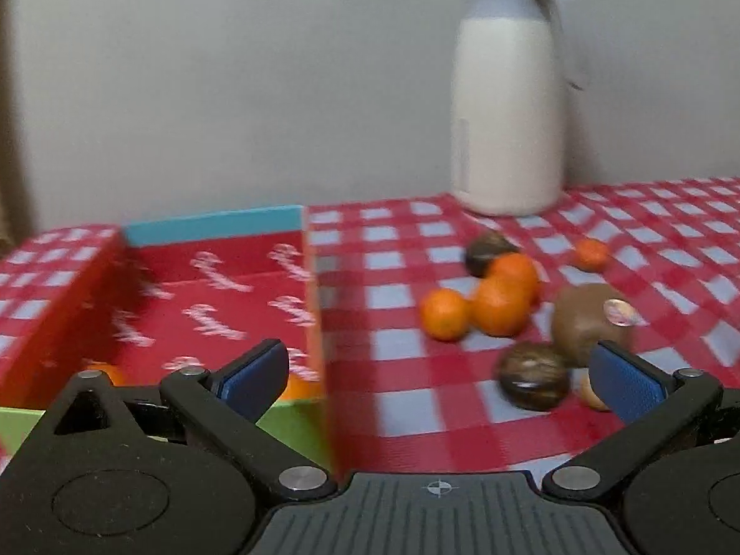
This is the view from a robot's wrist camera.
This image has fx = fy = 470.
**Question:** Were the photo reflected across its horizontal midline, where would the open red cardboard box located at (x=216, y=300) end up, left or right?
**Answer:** left

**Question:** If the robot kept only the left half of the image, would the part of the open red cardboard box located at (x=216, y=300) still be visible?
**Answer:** yes

